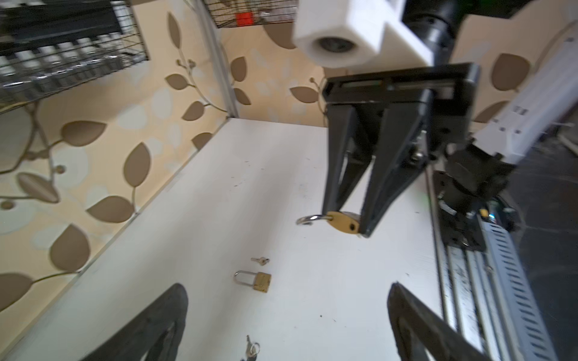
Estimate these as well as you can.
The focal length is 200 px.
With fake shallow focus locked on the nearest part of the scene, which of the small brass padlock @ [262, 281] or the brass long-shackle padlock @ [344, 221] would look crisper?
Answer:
The brass long-shackle padlock.
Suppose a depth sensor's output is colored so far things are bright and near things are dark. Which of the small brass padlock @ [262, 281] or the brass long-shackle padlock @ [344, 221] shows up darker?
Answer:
The brass long-shackle padlock.
